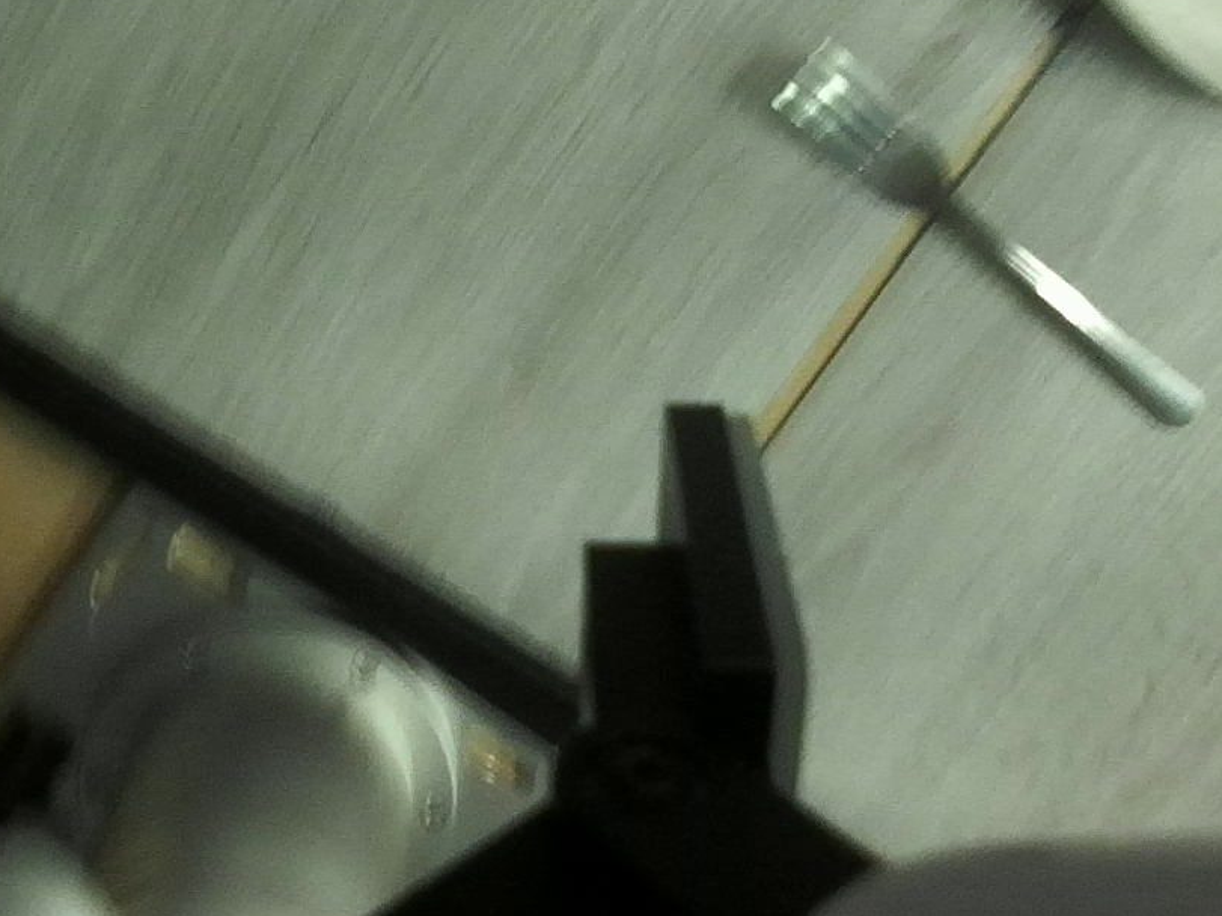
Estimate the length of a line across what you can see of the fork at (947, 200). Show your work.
Actual span ≈ 17.5 cm
Edge pixels: (797, 69), (1193, 414)
Span in pixels = √((1193 - 797)² + (414 - 69)²) = 525 px
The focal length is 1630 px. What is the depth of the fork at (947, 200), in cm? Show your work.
Distance from the camera = focal length × actual span / span in pixels = 1630 × 17.5 / 525 = 54.3 cm
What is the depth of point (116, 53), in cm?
49.0
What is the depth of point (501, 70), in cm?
49.7
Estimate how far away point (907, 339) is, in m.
0.528
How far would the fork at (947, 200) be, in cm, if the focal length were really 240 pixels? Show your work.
Distance from the camera = focal length × actual span / span in pixels = 240 × 17.5 / 525 = 8.0 cm
